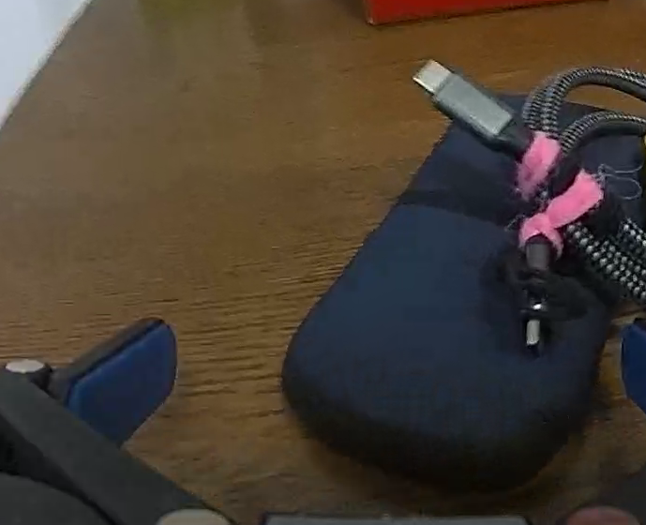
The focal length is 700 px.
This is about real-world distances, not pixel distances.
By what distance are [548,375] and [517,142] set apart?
56 millimetres

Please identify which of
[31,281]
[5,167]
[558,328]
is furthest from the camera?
[5,167]

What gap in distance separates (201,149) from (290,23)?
122mm

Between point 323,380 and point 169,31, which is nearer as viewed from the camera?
point 323,380

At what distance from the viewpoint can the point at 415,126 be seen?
0.909 ft

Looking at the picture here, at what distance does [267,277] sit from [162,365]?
0.090 metres

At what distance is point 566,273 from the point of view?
0.536ft

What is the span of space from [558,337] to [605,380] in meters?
0.028

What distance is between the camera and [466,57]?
0.311 metres

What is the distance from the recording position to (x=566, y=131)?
0.619 feet

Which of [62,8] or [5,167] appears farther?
[62,8]

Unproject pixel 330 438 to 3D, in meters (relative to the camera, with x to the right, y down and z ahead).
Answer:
(0.001, 0.043, 0.166)

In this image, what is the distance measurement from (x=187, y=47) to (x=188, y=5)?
7.0 cm

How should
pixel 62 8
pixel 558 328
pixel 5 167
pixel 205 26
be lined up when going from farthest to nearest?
pixel 62 8 → pixel 205 26 → pixel 5 167 → pixel 558 328

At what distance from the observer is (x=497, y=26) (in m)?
0.329

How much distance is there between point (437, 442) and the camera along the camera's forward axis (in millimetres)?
148

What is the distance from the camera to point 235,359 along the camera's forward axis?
205 millimetres

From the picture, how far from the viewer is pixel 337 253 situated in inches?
9.09

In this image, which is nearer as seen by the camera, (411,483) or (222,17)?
(411,483)

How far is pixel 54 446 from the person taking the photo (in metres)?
0.080

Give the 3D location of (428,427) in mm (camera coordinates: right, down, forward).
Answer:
(22, 36, 149)

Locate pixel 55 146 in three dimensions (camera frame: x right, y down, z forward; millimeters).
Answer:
(-131, -52, 321)

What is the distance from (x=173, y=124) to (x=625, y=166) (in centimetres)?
20.7
